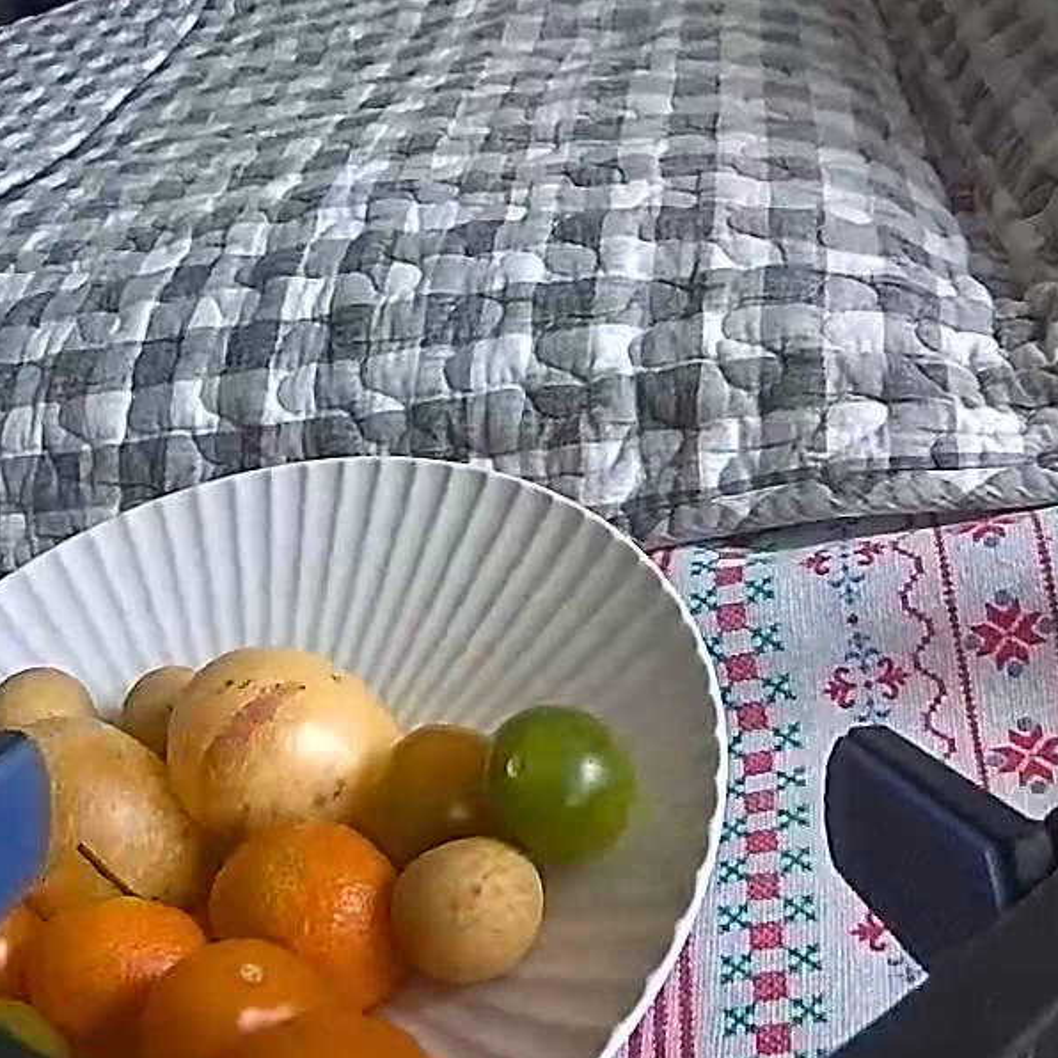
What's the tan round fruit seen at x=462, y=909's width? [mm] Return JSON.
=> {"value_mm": 26}
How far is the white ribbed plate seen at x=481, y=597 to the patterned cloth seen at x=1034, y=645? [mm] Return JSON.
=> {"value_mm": 119}
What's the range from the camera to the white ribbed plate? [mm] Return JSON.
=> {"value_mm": 288}
